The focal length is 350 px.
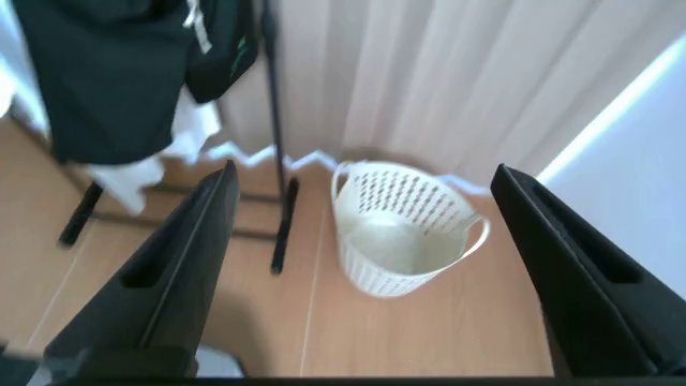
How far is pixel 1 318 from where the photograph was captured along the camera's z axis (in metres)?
1.00

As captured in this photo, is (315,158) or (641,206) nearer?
(641,206)

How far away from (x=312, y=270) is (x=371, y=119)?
1.897 feet

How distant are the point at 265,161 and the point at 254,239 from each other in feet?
1.14

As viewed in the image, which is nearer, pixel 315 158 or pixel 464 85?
pixel 464 85

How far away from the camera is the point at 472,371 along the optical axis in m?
1.11

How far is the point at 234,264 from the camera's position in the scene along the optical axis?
3.980ft

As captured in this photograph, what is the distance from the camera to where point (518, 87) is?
1.01 meters

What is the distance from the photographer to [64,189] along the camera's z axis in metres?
1.24

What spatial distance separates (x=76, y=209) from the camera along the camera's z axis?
118.9 centimetres

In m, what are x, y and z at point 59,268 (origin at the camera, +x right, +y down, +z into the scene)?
(-0.915, 0.240, 1.096)

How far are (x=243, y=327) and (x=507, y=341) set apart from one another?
2.928 feet

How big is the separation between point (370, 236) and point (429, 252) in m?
0.22

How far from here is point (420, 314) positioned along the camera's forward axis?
1.20 metres

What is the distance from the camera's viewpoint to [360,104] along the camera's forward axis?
3.813ft

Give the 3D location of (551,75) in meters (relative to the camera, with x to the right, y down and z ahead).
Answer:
(0.592, -0.336, 0.963)

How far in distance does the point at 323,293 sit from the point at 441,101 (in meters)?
0.76

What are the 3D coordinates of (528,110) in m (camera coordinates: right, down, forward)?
(0.593, -0.264, 1.084)

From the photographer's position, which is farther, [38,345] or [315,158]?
[315,158]

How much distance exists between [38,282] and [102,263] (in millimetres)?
180

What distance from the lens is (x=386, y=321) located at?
1175 mm
